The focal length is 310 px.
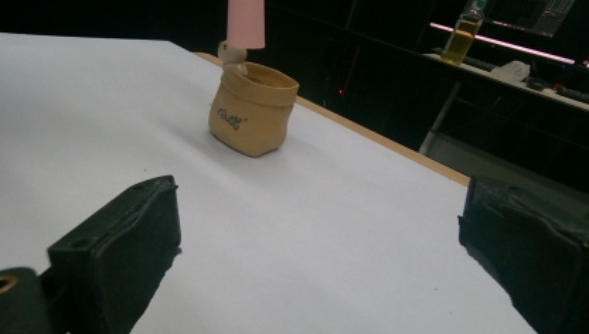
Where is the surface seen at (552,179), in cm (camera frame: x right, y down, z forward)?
(118.8, 5.5, 140.6)

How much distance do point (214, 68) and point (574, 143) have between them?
5.014ft

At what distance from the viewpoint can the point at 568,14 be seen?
1210 millimetres

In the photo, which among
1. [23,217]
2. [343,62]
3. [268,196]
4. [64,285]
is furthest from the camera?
[343,62]

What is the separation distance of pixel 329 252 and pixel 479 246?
15.3cm

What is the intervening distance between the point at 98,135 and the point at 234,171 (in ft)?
0.423

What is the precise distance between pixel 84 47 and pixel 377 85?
59.96 inches

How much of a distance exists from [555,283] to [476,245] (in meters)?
0.021

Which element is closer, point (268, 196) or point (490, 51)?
point (268, 196)

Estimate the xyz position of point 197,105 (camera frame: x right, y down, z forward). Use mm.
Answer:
(-126, -80, 398)

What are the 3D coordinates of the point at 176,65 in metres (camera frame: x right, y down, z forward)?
(-0.200, -0.171, 0.518)

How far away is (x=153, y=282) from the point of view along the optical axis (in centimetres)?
7.5

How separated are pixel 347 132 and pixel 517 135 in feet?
4.630

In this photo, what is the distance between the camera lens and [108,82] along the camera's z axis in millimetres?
386

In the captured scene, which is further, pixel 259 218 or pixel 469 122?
pixel 469 122

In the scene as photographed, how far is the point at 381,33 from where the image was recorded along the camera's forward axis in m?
1.621

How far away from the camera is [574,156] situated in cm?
135.7

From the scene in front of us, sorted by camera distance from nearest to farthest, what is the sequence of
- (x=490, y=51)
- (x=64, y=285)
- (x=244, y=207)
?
(x=64, y=285)
(x=244, y=207)
(x=490, y=51)

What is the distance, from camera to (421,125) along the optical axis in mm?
1623

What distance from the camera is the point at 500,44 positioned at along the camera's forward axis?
1333 millimetres

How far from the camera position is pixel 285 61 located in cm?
175.1

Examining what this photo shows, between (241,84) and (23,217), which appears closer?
(23,217)

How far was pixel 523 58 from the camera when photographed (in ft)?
4.297
